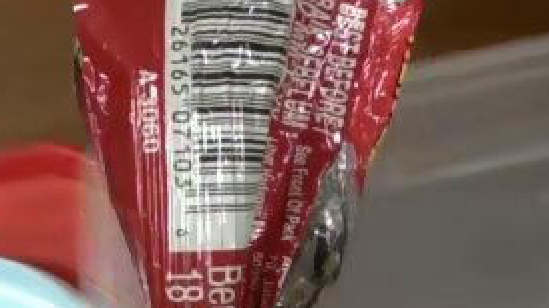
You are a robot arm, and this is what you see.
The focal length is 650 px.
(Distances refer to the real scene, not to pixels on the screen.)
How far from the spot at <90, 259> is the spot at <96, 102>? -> Around 244mm.
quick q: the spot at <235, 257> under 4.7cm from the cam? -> No.
